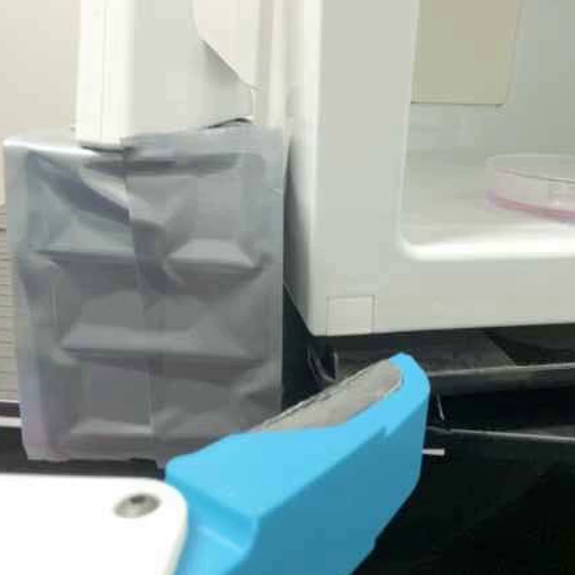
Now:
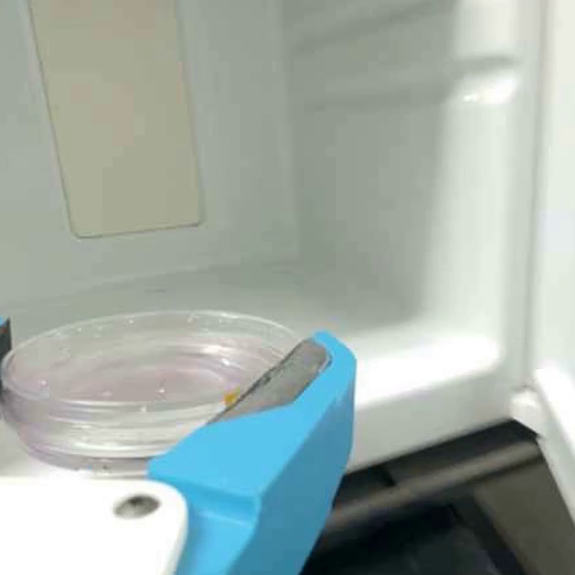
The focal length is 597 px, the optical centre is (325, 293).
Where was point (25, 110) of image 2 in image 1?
out of view
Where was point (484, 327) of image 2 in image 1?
out of view
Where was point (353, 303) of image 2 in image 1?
out of view
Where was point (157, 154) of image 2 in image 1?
[485, 29]
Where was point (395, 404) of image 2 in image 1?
out of view
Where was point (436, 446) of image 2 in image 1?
out of view
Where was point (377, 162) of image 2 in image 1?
out of view
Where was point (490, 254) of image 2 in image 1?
out of view
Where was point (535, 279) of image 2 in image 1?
out of view
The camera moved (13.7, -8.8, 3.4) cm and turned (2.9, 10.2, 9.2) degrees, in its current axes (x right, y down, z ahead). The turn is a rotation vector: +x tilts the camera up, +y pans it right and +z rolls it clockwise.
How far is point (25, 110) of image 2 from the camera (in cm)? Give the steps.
Same point in image 1: out of view, so can't triangulate
Depth by eye ≈ 42.2 cm
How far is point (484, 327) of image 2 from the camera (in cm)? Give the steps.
Same point in image 1: out of view, so can't triangulate
Depth by eye ≈ 31.5 cm
